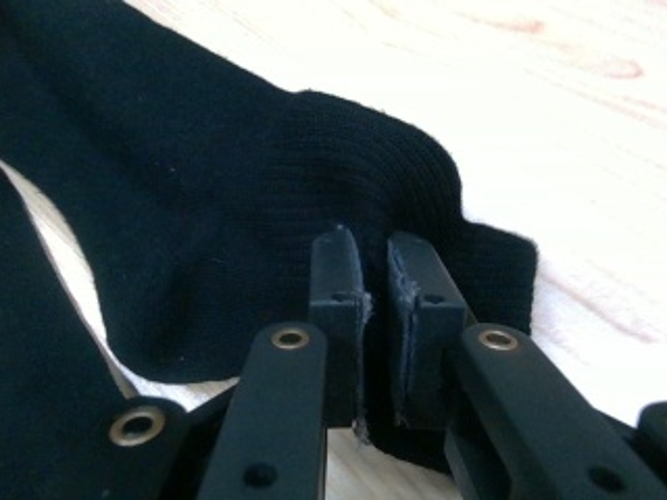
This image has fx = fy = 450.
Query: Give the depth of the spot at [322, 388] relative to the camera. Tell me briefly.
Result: Depth: 2.4 in.
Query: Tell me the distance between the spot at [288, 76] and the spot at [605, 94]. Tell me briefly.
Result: Estimated: 4.8 in.
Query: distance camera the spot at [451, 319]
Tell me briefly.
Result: That's 3.1 in.
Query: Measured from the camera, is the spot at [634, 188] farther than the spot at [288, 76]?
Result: Nope
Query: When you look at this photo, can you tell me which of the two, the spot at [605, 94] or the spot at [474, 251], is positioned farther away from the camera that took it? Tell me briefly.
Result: The farther one is the spot at [605, 94].
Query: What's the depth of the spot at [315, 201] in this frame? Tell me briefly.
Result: 4.8 in.
